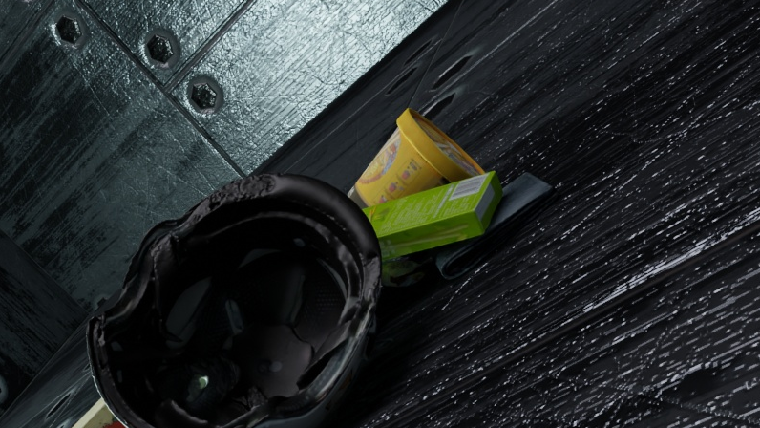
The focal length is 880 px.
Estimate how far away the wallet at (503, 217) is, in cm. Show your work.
Opposite edges: (438, 271), (540, 178)
Actual size: about 12.6 cm
Size in pixels = sqrt((540 - 438)^2 + (271 - 178)^2) = 138 px
Depth = focal length * actual size / size in pixels = 880 * 12.6 / 138 = 80.3 cm
